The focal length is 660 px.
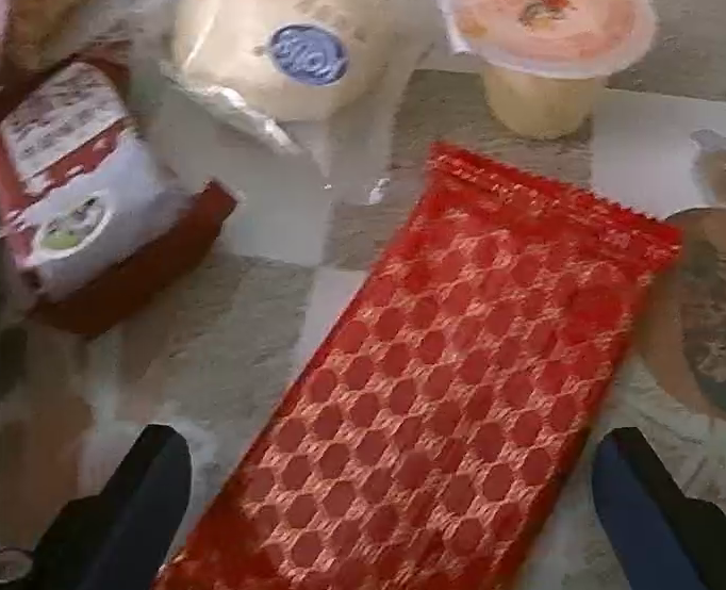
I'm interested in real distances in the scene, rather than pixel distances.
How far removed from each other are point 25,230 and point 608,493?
0.13 m

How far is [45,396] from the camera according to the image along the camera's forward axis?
0.462 ft

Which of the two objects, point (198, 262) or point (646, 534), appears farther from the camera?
point (198, 262)

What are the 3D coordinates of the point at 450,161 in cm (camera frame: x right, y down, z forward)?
(1.9, -2.9, 14.0)

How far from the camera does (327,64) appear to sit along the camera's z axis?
12.9cm

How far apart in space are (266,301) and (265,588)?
0.06 m

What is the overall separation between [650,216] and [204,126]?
0.380 feet

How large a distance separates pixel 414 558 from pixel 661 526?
44mm

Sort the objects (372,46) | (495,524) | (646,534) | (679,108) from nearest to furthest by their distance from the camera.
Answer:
(646,534)
(495,524)
(372,46)
(679,108)

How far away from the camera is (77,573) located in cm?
7.2

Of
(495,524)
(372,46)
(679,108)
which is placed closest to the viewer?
(495,524)

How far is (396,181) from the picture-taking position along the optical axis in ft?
0.51

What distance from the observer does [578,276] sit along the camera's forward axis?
127 millimetres

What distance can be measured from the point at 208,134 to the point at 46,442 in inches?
3.51

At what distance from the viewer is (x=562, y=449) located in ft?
0.38

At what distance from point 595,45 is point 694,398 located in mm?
77

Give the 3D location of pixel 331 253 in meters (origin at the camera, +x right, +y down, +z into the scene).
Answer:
(-0.007, -0.009, 0.148)

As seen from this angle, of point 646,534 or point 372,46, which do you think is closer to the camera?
point 646,534

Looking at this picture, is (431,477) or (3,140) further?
(3,140)

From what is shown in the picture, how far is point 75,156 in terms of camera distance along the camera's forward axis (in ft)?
0.46

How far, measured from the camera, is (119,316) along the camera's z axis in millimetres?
144

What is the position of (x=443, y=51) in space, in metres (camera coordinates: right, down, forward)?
(0.022, -0.067, 0.171)

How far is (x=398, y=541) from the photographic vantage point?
0.11 m
